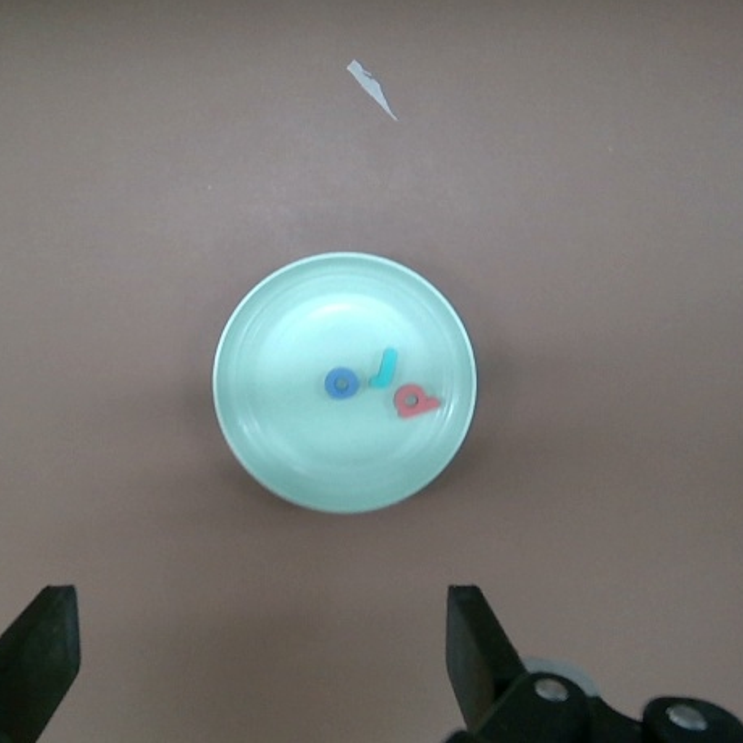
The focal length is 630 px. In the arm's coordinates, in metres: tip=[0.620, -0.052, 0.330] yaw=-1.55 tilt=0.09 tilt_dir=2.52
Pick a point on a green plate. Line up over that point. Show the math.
Green plate: at (343, 370)
Where the gripper would land: (313, 374)
Offset right in the picture ≈ 0.023 m
Offset up in the picture ≈ 0.003 m
Picture right, in the arm's axes = (cos(yaw), sin(yaw)) = (cos(-1.55), sin(-1.55)) = (0.021, -1.000)
Picture up, in the arm's axes = (-sin(yaw), cos(yaw)) = (1.000, 0.021)
Move = offset right × picture right + offset up × picture up = 0.023 × (0.021, -1.000) + 0.003 × (1.000, 0.021) = (0.003, -0.023) m
Goal = tip + move = (0.620, -0.052) + (0.003, -0.023) = (0.623, -0.075) m
Length of the move = √(0.003² + (-0.023)²) = 0.023 m
Lined up to begin with (within 0.02 m)? 0.023 ≥ 0.02, so no
